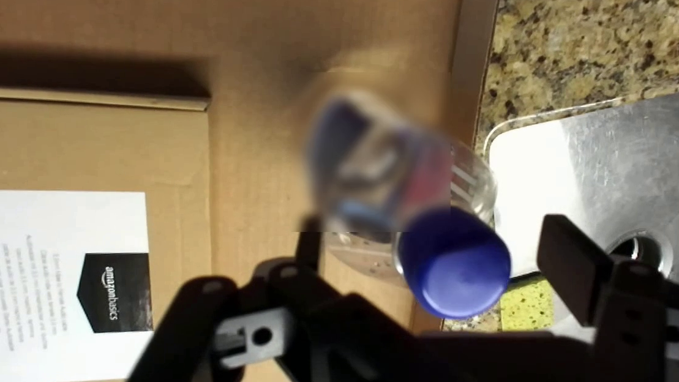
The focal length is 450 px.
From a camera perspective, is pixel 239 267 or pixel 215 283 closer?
pixel 215 283

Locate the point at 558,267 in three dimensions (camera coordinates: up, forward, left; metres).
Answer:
(-0.026, 0.147, -0.073)

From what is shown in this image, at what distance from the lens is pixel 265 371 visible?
35.8 cm

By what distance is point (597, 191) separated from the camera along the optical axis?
0.540 m

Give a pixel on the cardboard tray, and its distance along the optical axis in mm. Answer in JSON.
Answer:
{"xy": [277, 26], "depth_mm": 276}

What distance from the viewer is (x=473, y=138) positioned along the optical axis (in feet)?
0.942

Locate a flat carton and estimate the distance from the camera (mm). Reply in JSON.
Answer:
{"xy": [178, 155], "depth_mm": 271}

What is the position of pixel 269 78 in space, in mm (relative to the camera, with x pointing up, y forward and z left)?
(72, 286, 44)

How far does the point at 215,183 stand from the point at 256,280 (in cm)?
19.2

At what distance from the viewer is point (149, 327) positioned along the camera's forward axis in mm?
300

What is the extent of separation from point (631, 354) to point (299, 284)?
0.072m

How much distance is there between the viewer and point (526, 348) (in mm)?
92

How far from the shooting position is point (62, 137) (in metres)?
0.258

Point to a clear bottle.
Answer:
(381, 179)

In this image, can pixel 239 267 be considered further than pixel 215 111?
Yes

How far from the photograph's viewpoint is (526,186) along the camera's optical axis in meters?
0.511

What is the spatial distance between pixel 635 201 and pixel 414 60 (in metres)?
0.429

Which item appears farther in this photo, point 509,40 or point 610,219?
point 610,219

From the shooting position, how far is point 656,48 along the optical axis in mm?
318

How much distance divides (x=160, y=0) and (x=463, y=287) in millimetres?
234
